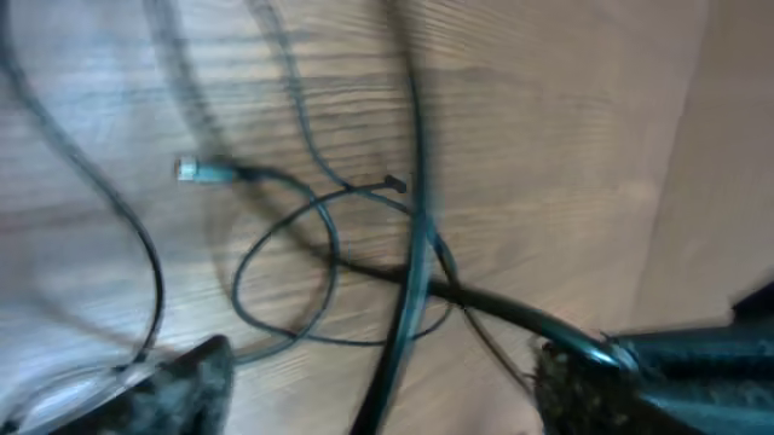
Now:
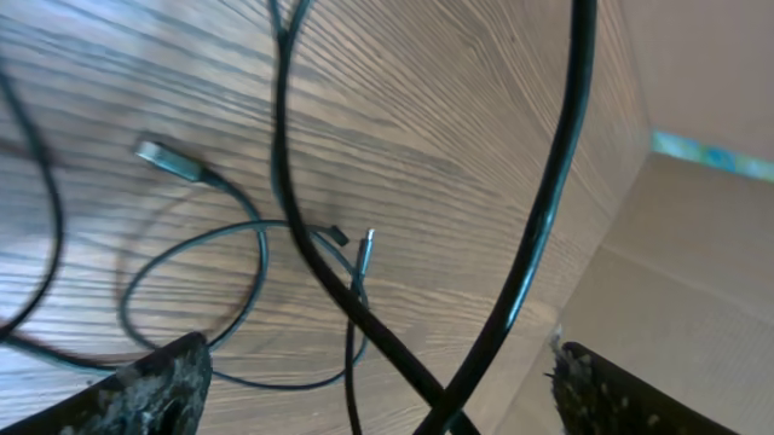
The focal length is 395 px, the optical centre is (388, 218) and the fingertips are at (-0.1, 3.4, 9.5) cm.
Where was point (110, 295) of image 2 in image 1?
[221, 297]
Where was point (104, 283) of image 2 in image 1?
[212, 290]
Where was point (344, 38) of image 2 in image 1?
out of view
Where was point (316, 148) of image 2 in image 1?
[342, 104]
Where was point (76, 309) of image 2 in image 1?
[200, 317]
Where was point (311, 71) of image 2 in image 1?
[302, 33]
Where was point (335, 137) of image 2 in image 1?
[356, 87]
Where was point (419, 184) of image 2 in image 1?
[453, 103]
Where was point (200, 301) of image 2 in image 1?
[294, 279]
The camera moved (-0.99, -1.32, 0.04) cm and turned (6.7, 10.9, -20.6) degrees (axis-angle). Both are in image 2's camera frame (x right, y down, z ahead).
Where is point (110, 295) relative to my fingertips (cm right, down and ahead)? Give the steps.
In image 1: (221, 297)
Lens distortion: small
Corrected for the turn = (221, 297) rotated by (-6.7, -10.9, 20.6) degrees = (90, 269)
Parallax in y = 269 - 295 = -26 px
Pixels from centre = 269 - 218 = 51 px
Depth = (focal length * move down - pixels from centre * move ahead) / parallax = (395 * (-1.32) - 51 * 0.04) / (-26) = (-521.4 - 2.04) / (-26) = -523.44 / (-26) = 20.1 cm
Right of the camera ~ -14.3 cm
Down from the camera ~ 4.0 cm
From the fingertips = (right, down, depth) - fingertips = (-14.3, 4.0, 20.1) - (-0.1, 3.4, 9.5) = (-14.2, 0.6, 10.6) cm
Between the fingers? no
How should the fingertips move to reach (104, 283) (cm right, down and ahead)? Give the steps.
In image 1: (212, 290)
Lens distortion: small, but the parallax is too slight for a reliable depth
Depth by eye ~ 19.3 cm
Right of the camera ~ -14.1 cm
Down from the camera ~ 3.2 cm
From the fingertips = (right, down, depth) - fingertips = (-14.1, 3.2, 19.3) - (-0.1, 3.4, 9.5) = (-14.0, -0.2, 9.8) cm
Between the fingers? no
